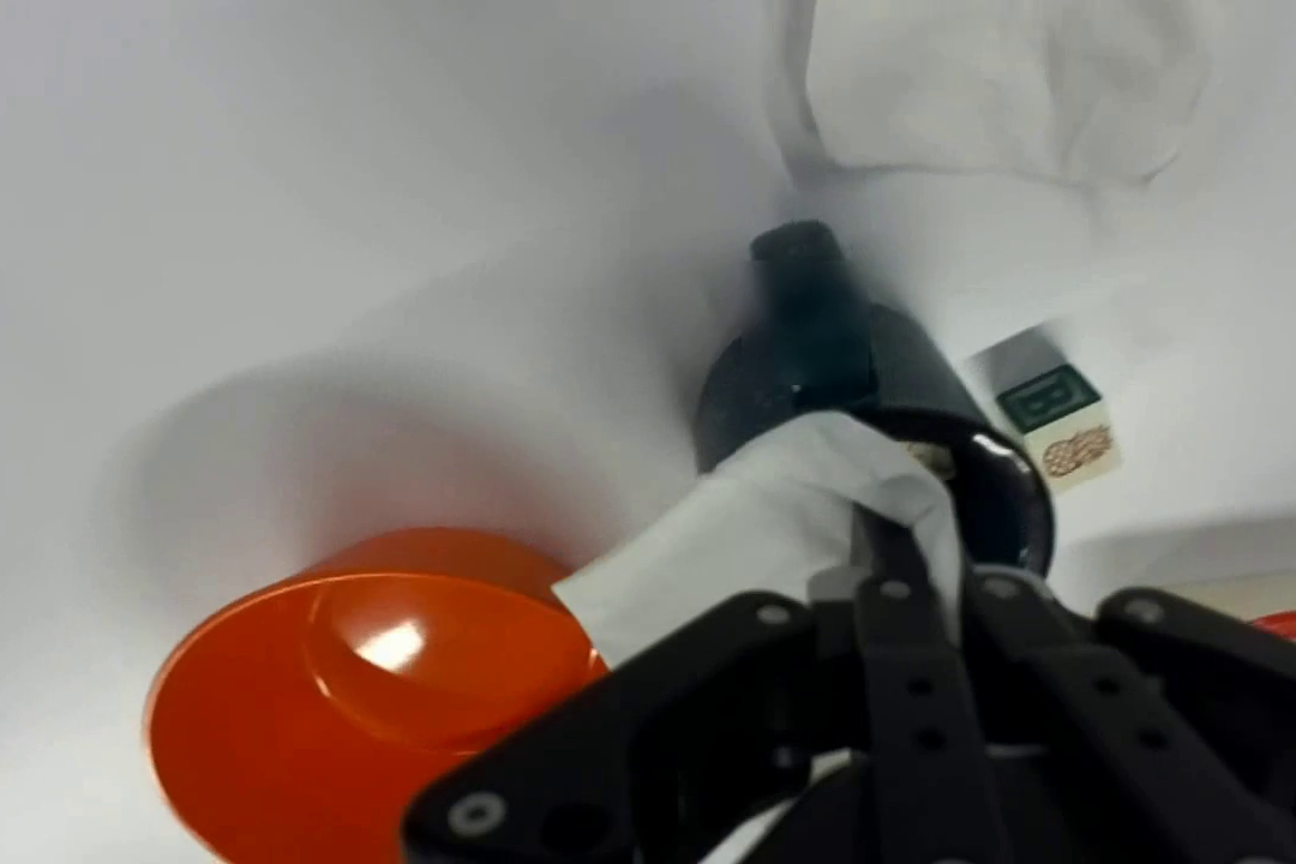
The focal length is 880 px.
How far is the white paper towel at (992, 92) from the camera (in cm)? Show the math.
Actual span ≈ 12.5 cm
Edge pixels: (807, 92), (1200, 92)
Span in pixels = 1200 − 807 = 393 px
Distance from the camera = focal length × actual span / span in pixels = 880 × 12.5 / 393 = 28.0 cm
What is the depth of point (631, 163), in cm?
28.0
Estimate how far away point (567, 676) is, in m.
0.375
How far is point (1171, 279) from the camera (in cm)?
31.1
